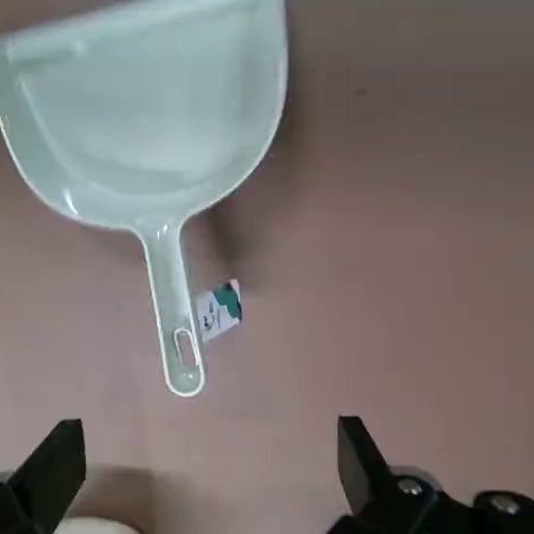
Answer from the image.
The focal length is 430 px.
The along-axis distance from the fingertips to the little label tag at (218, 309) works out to 22 centimetres.
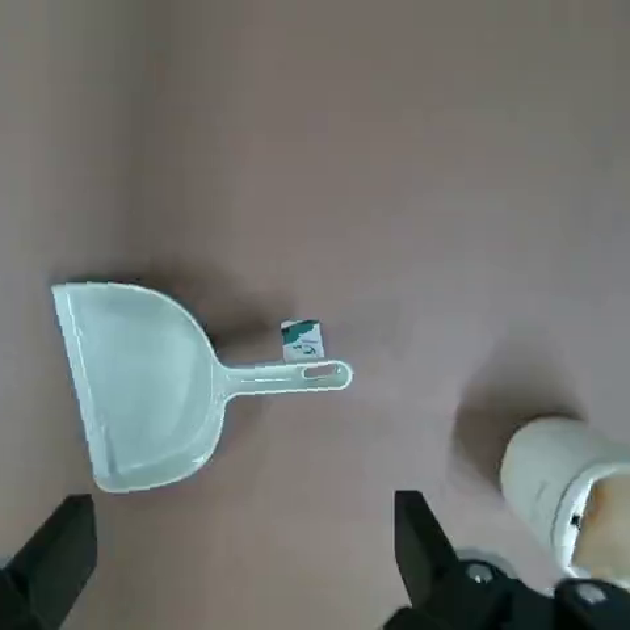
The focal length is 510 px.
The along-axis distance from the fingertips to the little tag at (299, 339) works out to 39 centimetres.
